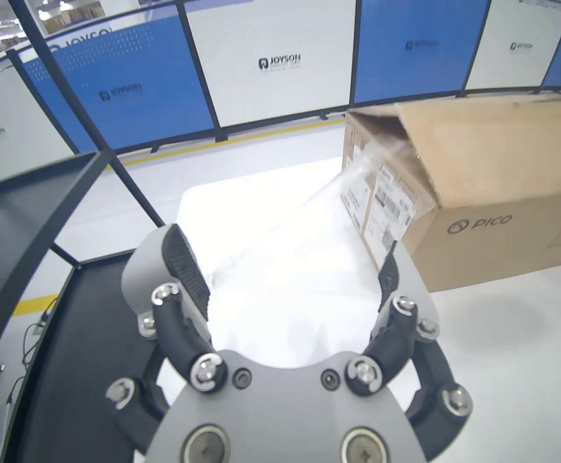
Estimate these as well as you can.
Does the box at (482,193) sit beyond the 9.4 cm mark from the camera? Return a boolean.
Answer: true
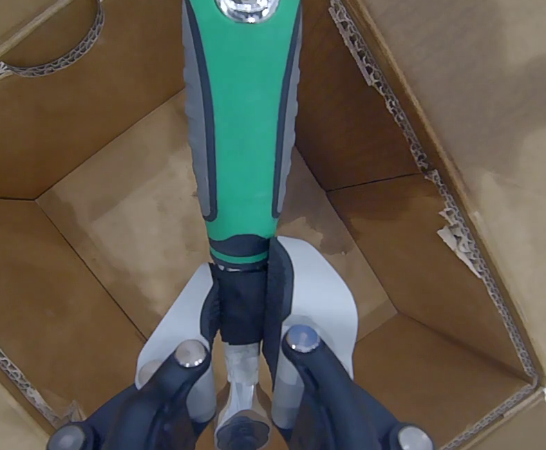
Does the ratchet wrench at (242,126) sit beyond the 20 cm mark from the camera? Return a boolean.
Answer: false
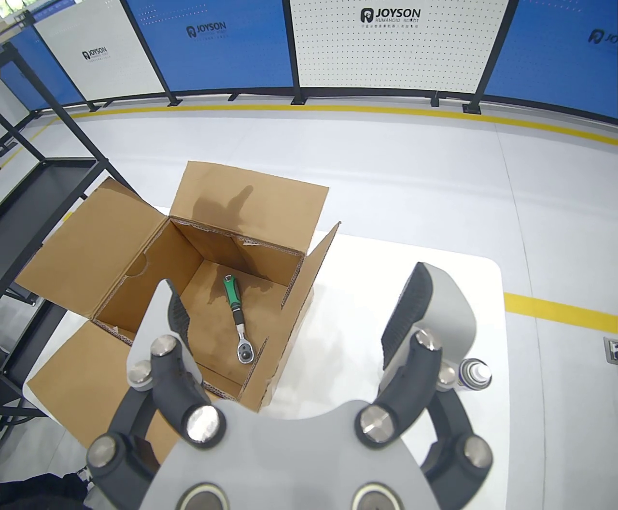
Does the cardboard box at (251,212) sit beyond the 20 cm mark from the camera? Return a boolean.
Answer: true
